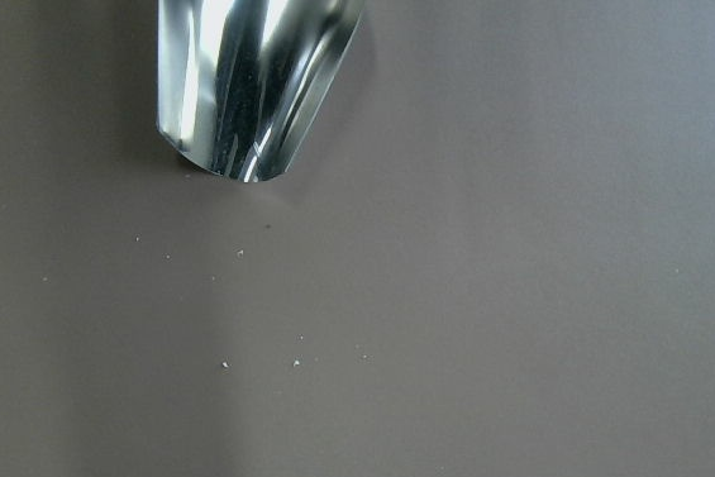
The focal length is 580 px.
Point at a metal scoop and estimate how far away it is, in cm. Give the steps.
Pixel: (252, 39)
Endpoints: (158, 75), (333, 75)
Span in pixels = 333 - 158 = 175 px
Real span ~ 8.4 cm
Depth = focal length * real span / span in pixels = 580 * 8.4 / 175 = 27.8 cm
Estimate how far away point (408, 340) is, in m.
0.327
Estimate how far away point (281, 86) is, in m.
0.293
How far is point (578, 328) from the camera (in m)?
0.332
